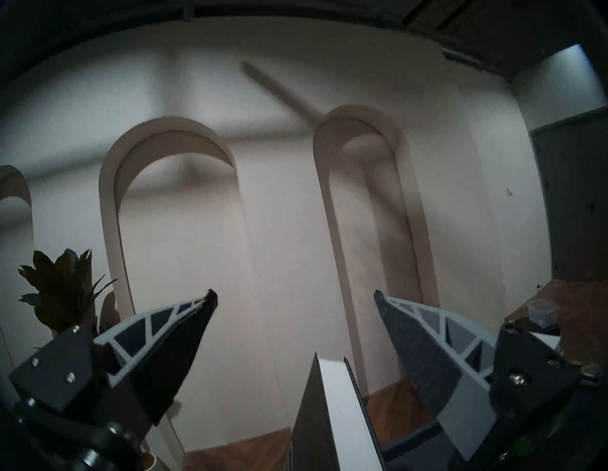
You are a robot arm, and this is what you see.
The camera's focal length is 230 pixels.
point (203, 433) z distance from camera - 1.36 meters
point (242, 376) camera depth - 1.46 meters
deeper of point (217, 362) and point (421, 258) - Point (421, 258)
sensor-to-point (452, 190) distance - 1.76 meters
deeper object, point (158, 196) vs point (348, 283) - Point (348, 283)
